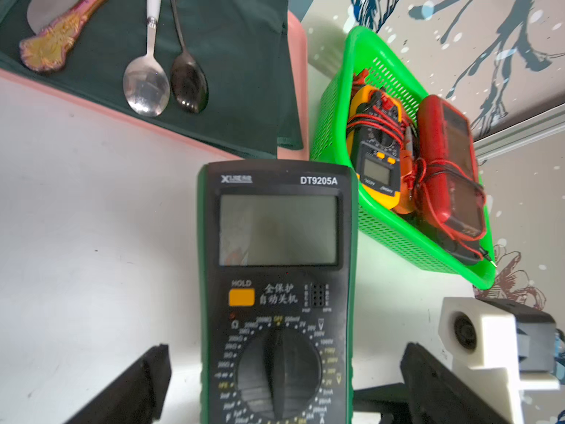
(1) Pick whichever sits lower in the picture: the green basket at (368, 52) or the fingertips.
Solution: The fingertips
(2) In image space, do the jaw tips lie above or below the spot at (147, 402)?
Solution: Above
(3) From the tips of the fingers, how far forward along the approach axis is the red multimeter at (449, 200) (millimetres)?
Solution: Approximately 197mm
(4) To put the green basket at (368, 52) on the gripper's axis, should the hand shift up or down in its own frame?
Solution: Up
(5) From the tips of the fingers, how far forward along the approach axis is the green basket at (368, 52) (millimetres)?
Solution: Approximately 342mm
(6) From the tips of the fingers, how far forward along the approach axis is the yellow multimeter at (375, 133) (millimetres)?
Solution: Approximately 240mm
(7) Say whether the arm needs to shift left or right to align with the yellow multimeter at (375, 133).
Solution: Right
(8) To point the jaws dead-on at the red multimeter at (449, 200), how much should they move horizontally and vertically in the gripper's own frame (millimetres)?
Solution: Right by 186mm, down by 26mm
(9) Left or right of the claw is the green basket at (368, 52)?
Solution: Right
